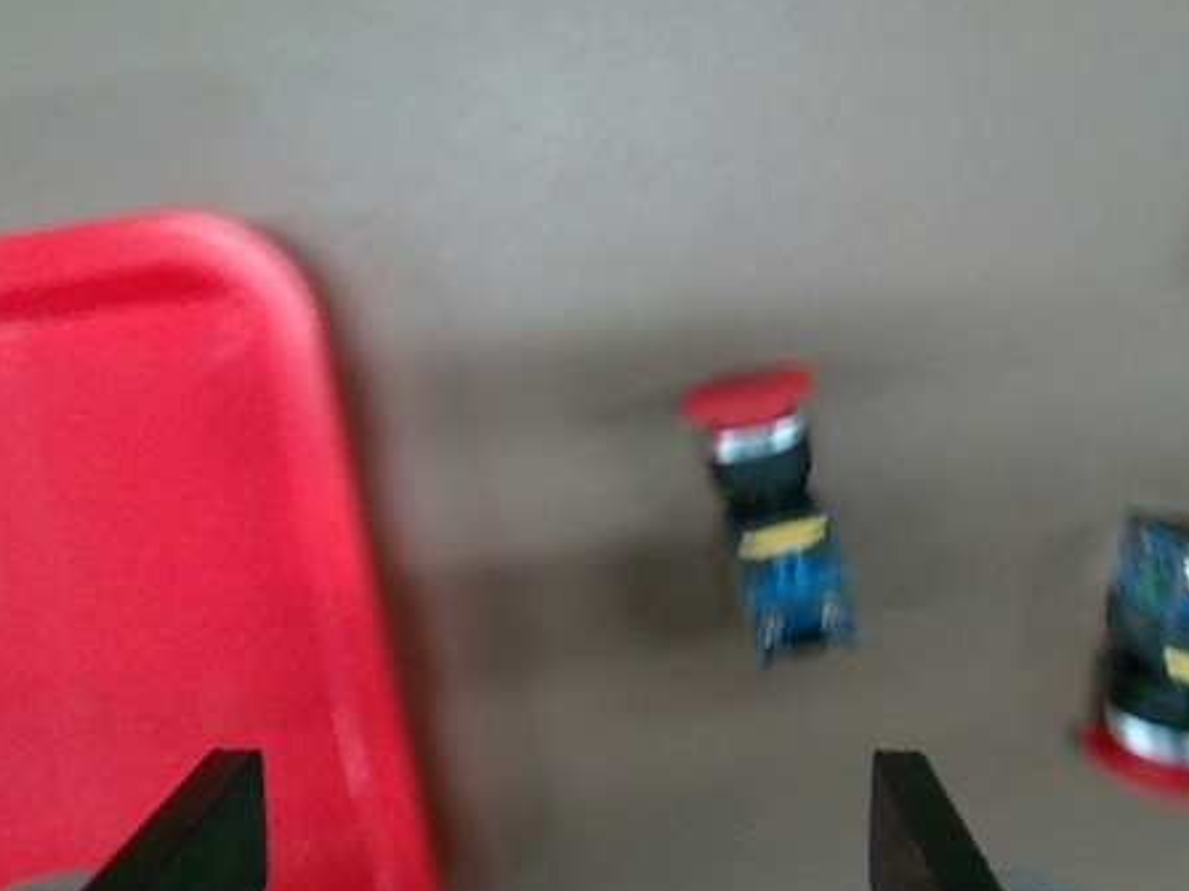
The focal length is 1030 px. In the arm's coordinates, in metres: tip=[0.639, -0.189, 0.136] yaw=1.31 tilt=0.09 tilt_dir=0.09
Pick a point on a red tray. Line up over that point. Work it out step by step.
Red tray: at (75, 565)
Spot straight below the gripper: (586, 505)
Gap right in the picture ≈ -0.155 m
Gap up in the picture ≈ -0.013 m
Picture right, in the arm's axes = (cos(yaw), sin(yaw)) = (cos(1.31), sin(1.31)) = (0.258, 0.966)
Picture up, in the arm's axes = (-sin(yaw), cos(yaw)) = (-0.966, 0.258)
Move = gap right * picture right + gap up * picture up = -0.155 * (0.258, 0.966) + (-0.013) * (-0.966, 0.258) = (-0.027, -0.153) m
Goal = tip + move = (0.639, -0.189) + (-0.027, -0.153) = (0.612, -0.342) m
Length of the move = sqrt((-0.027)^2 + (-0.153)^2) = 0.155 m
Lined up before moving (within 0.02 m)? 0.155 >= 0.02, so no
